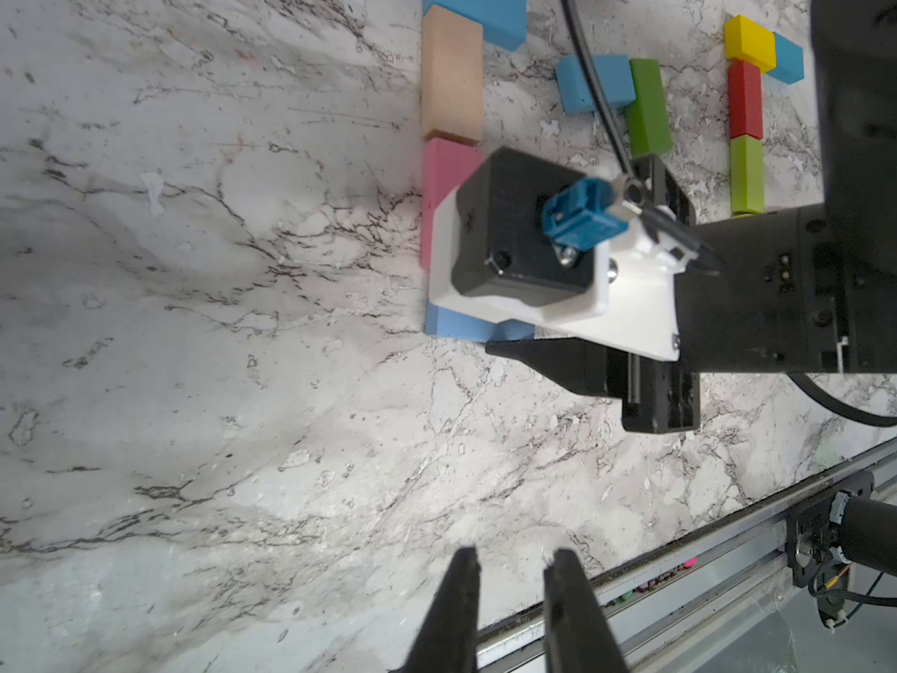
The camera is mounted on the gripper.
width across the tan block located at (449, 32)	1.3 inches.
the tan block located at (449, 32) length	2.4 inches.
camera-to-tan block located at (449, 32) distance	8.9 inches.
distance camera to the pink block located at (453, 162)	8.8 inches.
